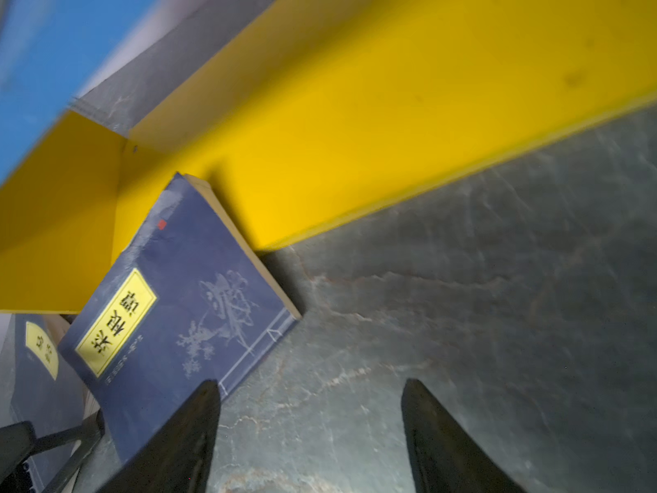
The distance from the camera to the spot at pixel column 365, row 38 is 177mm.
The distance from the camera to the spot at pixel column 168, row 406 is 194mm.
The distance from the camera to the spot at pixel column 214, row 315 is 184mm.
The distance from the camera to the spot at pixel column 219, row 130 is 230mm.
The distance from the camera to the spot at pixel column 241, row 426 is 178mm.
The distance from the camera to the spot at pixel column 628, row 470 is 105mm.
